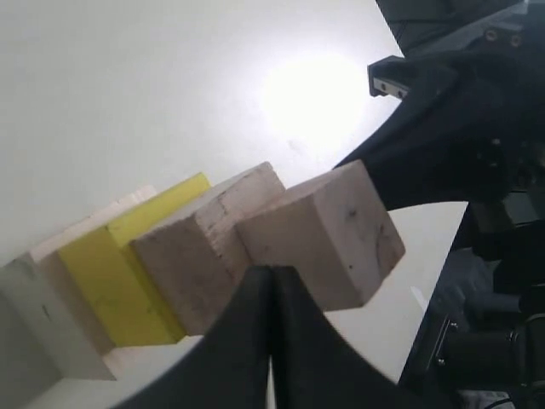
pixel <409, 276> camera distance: 0.60 meters
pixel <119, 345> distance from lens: 0.22 meters
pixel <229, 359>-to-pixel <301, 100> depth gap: 0.48 meters
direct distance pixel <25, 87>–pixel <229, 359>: 0.31 meters
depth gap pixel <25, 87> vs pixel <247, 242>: 0.16 meters
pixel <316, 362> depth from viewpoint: 0.07 meters
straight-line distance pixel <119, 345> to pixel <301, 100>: 0.40 meters
